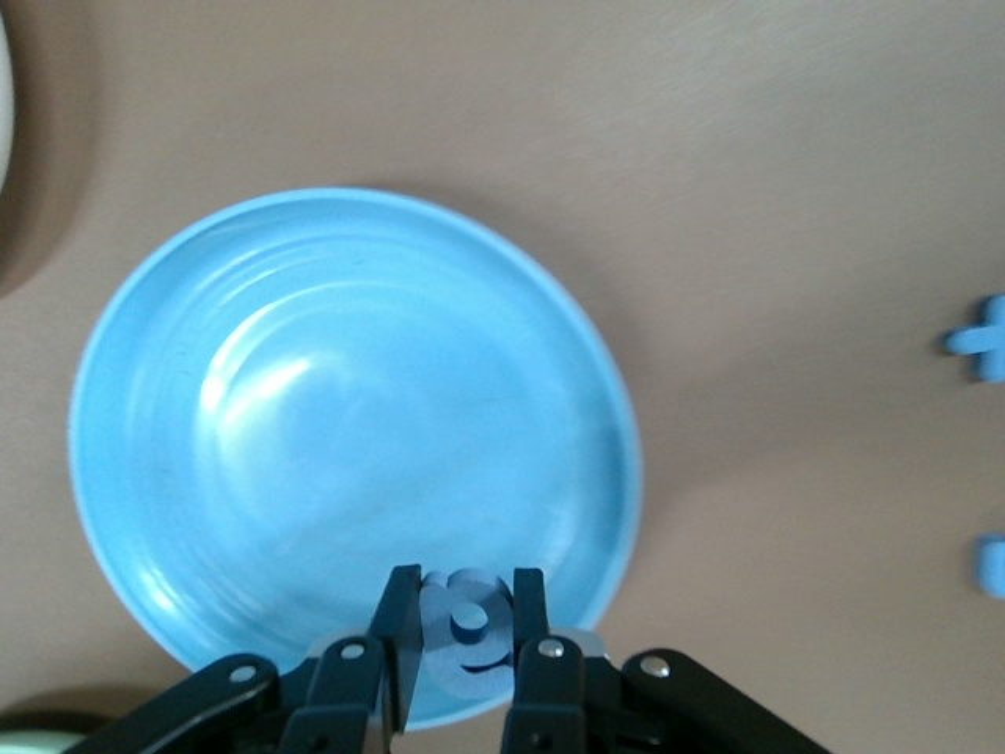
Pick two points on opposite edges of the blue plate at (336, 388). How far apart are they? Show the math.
True size: about 19.4 cm
Edges: (71, 460), (621, 383)
Apparent size = sqrt((621 - 71)^2 + (460 - 383)^2) = 555 px
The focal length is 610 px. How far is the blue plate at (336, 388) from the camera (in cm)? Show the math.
Depth = focal length * true size / apparent size = 610 * 19.4 / 555 = 21.3 cm
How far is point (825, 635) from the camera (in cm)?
24.2
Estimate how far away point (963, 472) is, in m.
0.225
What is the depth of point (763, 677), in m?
0.247
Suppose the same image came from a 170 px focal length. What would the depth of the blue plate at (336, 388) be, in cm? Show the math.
Depth = focal length * true size / apparent size = 170 * 19.4 / 555 = 5.9 cm
